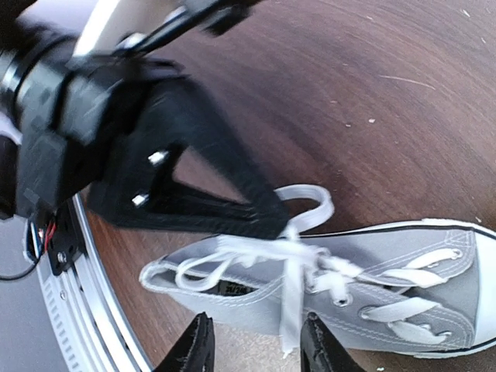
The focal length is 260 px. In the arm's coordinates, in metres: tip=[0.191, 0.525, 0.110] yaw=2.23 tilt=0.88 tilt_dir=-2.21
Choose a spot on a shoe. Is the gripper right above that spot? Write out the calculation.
Shoe: pixel (400, 287)
Going straight down, the gripper lands at: (278, 317)
Offset right in the picture ≈ 0.064 m
Offset up in the picture ≈ 0.009 m
Picture right, in the arm's axes = (cos(yaw), sin(yaw)) = (cos(2.23), sin(2.23)) = (-0.612, 0.790)
Picture up, in the arm's axes = (-sin(yaw), cos(yaw)) = (-0.790, -0.612)
Move = offset right × picture right + offset up × picture up = 0.064 × (-0.612, 0.790) + 0.009 × (-0.790, -0.612) = (-0.046, 0.045) m
New position = tip + move = (0.191, 0.525) + (-0.046, 0.045) = (0.145, 0.570) m
Length of the move = √((-0.046)² + 0.045²) = 0.064 m
Lined up (within 0.02 m)? 0.064 ≥ 0.02, so no
